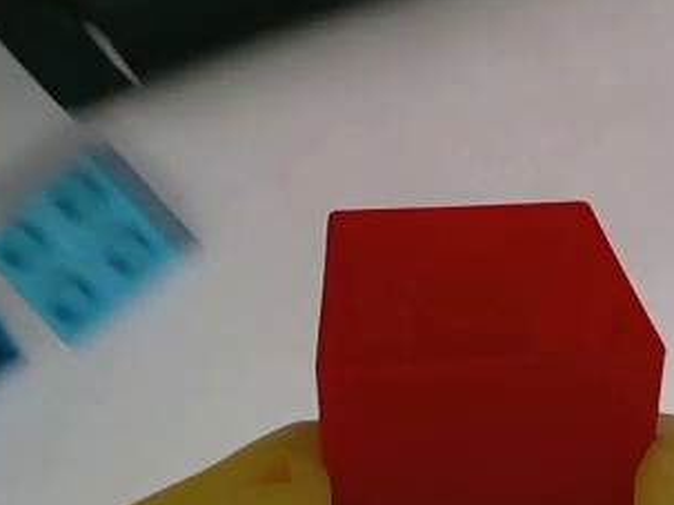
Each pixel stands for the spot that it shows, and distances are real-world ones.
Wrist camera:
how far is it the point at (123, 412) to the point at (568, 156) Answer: 0.124 m
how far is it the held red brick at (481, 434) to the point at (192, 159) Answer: 0.146 m
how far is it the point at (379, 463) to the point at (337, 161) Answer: 0.137 m
